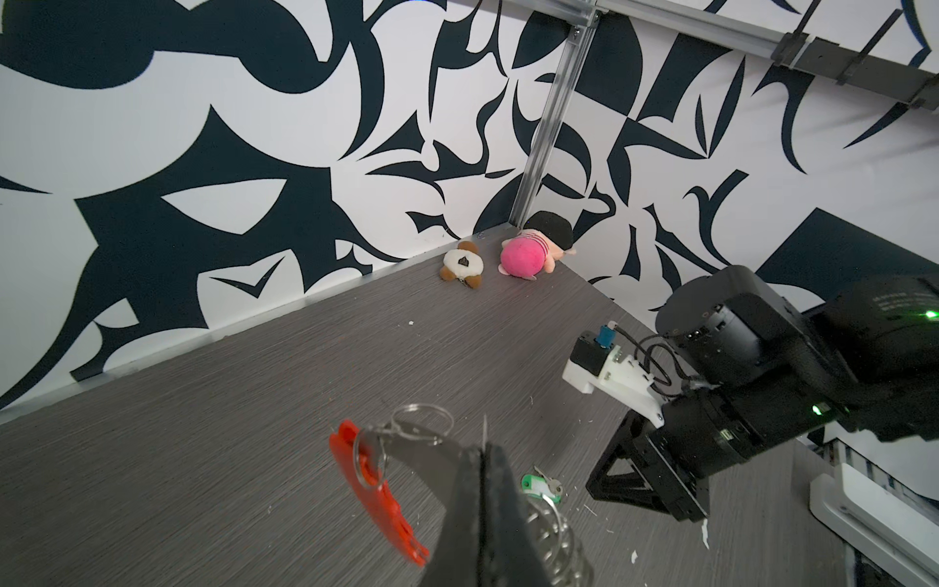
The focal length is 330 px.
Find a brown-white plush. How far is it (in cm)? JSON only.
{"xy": [461, 267], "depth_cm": 60.7}
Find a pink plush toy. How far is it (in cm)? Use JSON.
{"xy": [529, 251], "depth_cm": 64.2}
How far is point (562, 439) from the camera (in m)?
0.441
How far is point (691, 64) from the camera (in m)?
0.550
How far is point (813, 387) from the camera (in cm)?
20.6
